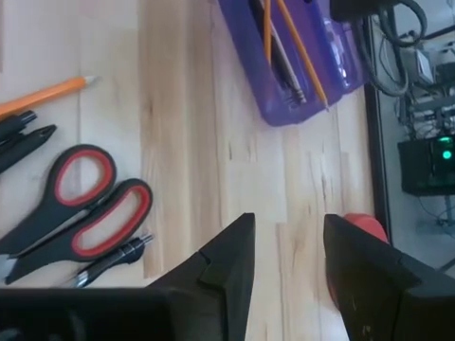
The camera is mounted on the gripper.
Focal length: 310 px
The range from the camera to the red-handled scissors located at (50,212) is 19.6 cm.
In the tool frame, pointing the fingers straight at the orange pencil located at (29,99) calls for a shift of 16.2 cm left and 3.0 cm up.
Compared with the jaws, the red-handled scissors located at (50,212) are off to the left.
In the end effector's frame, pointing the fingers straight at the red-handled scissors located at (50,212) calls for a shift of 14.7 cm left and 3.8 cm down.
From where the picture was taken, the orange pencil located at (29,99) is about 19.8 cm away.
